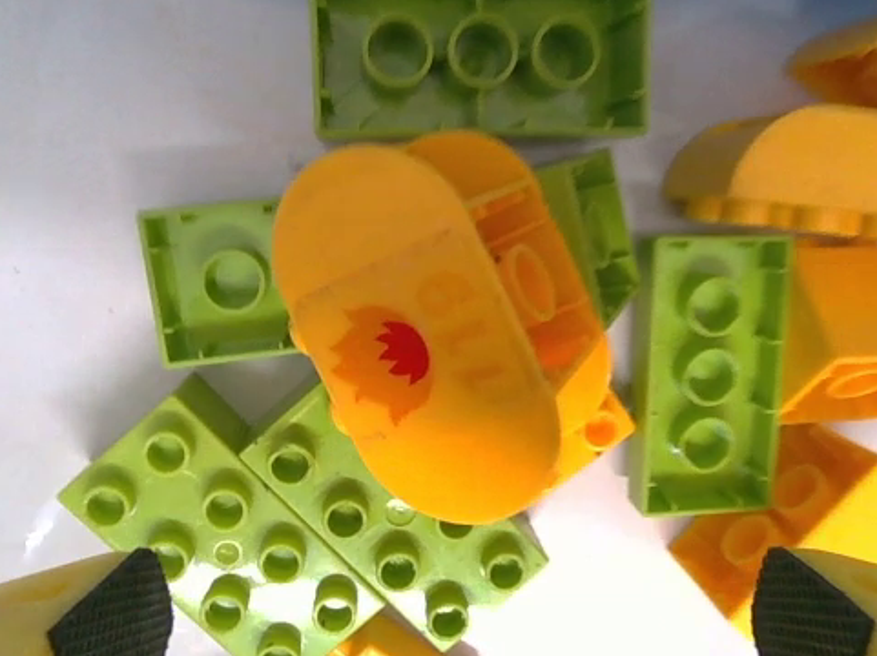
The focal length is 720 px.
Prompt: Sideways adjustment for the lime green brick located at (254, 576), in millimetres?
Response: Left: 43 millimetres.

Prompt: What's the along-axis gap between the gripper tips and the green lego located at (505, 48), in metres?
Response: 0.075 metres.

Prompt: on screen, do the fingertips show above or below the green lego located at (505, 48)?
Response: Below.

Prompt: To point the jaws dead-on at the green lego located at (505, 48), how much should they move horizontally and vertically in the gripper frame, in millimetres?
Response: Right: 9 millimetres, up: 60 millimetres.

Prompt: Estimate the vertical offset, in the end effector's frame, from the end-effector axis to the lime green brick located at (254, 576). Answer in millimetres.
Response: Down: 43 millimetres.

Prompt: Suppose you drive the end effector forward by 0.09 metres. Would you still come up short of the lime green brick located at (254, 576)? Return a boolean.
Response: False

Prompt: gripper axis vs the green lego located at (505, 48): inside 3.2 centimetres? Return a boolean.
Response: False

